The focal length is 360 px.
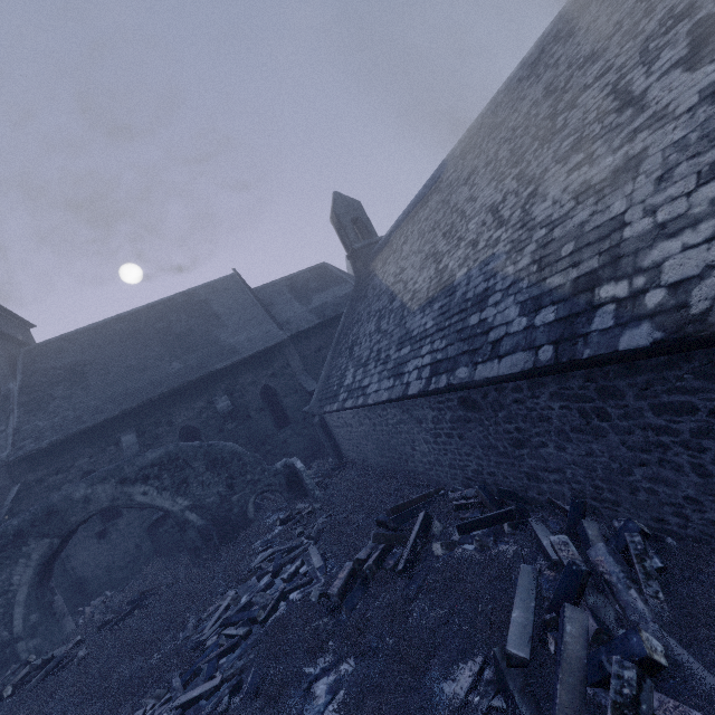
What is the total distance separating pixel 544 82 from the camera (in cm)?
796

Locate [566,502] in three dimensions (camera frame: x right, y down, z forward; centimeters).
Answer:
(331, 229, 566)

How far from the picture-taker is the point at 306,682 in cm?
539

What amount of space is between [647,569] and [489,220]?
642 cm

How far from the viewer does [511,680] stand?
12.2 ft

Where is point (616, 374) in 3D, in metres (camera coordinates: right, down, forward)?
(2.95, 0.20, 4.08)

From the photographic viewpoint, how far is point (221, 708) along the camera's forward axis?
545 cm

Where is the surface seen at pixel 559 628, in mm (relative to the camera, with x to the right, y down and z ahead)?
(2099, 2820, 3721)

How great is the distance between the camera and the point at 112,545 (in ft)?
52.1

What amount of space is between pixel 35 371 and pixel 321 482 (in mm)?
16357

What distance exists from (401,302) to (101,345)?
700 inches

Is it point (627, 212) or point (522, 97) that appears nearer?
point (627, 212)

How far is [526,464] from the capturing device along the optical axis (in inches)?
239

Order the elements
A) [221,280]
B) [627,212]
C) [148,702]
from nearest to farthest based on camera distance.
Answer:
1. [627,212]
2. [148,702]
3. [221,280]

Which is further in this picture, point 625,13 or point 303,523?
point 303,523

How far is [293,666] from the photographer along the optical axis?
5.94 meters

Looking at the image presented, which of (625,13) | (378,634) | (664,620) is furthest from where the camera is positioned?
(625,13)

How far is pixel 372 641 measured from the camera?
17.2 ft

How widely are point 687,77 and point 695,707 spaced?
21.0 feet

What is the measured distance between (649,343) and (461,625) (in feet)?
13.3

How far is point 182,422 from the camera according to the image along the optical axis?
58.1 feet

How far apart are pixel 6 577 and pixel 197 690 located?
10.2m

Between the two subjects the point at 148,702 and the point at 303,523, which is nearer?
the point at 148,702
